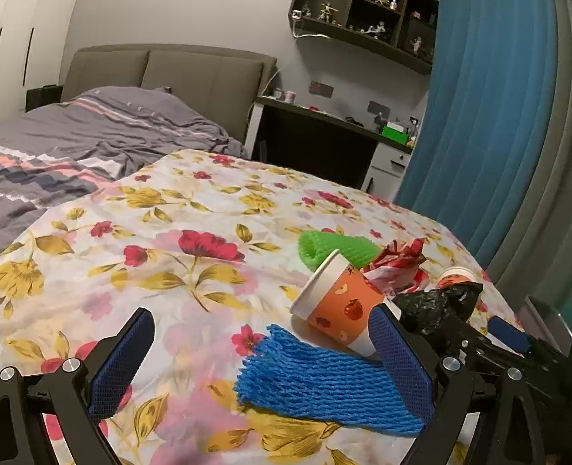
**Question:** whether the spot at pixel <219, 143> is farther from the viewer than the spot at pixel <456, 299>
**Answer:** Yes.

**Question:** Distance to the spot at pixel <257, 399> exceeds distance to the spot at pixel <121, 438> by how much? Round it. Tell me briefly.
**Answer:** Something like 5 cm.

**Question:** If I'm looking through this camera, how far away is the spot at pixel <439, 192>? Round it. Tell me briefly.
**Answer:** 105 cm from the camera.

**Question:** In this picture, how far from the camera is the spot at pixel <349, 314>? Round it. Tell me briefly.
**Answer:** About 20 cm from the camera.

**Question:** How far does the spot at pixel <439, 192> sit from the spot at pixel <320, 98>? Round it. Tell me briefly.
**Answer:** My estimate is 120 cm.

**Question:** How long would a straight line from the spot at pixel <456, 299> to the spot at pixel <349, 314> be? Round it. Tell me briefly.
**Answer:** 11 cm

**Question:** Please tell me the depth of the spot at pixel <320, 98> as seen from the camera. Round it. Tell me briefly.
**Answer:** 181 cm or so.

